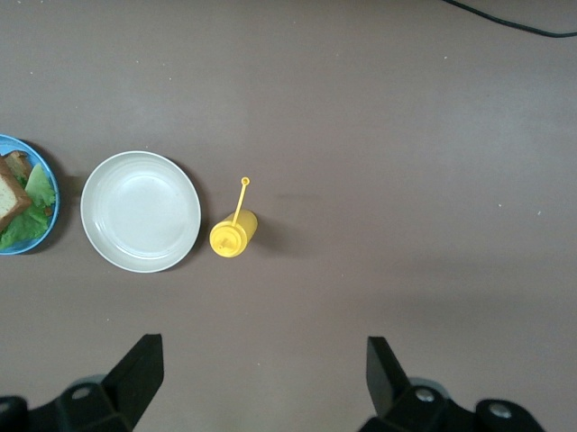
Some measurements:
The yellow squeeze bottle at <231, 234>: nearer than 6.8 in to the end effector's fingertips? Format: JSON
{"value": false}

